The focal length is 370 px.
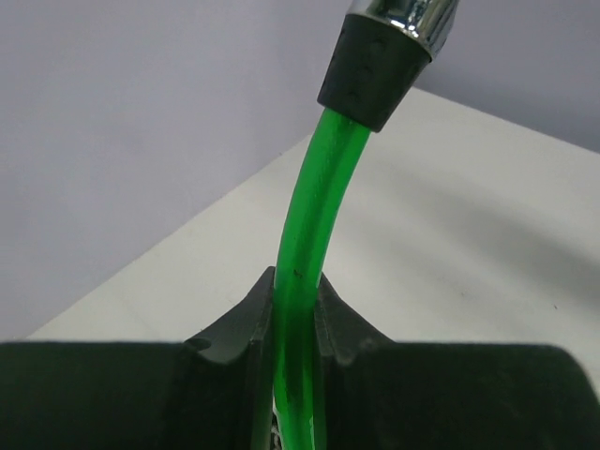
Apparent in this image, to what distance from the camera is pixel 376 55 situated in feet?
0.236

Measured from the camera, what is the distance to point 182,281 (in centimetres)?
54.5

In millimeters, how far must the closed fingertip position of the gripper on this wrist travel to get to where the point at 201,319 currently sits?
391

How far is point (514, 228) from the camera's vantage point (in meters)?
0.524

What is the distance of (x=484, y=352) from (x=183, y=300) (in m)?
0.532

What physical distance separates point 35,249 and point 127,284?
13.3 centimetres

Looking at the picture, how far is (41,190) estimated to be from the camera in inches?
17.05

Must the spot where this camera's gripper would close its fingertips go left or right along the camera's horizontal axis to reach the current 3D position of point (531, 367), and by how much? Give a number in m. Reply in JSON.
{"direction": "right", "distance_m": 0.025}

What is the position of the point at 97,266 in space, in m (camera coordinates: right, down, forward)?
(-0.308, 0.054, 0.541)

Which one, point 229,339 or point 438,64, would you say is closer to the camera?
point 229,339

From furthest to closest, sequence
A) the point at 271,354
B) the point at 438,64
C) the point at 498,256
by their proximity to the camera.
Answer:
the point at 438,64 > the point at 498,256 > the point at 271,354

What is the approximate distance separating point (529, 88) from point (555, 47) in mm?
79

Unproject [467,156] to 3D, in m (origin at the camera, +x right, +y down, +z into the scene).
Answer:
(0.287, -0.129, 0.630)

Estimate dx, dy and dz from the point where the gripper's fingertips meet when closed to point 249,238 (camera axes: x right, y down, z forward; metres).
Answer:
(-0.079, -0.006, 0.430)

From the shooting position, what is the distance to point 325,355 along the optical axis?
0.216ft

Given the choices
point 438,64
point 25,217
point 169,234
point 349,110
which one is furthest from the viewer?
point 438,64

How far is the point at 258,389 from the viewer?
0.234 ft

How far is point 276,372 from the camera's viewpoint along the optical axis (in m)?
0.104

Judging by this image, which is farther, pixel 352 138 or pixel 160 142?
pixel 160 142

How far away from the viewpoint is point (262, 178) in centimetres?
66.3

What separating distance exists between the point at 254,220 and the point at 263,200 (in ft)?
0.154

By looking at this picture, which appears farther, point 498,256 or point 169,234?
point 169,234

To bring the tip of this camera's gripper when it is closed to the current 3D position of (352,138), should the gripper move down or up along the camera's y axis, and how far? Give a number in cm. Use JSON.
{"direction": "up", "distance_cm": 3.9}

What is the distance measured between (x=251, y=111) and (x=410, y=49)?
553mm

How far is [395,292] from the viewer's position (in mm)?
487

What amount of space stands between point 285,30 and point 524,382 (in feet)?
2.023

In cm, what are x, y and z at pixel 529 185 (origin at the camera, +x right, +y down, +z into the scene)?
(35.9, -7.2, 57.1)
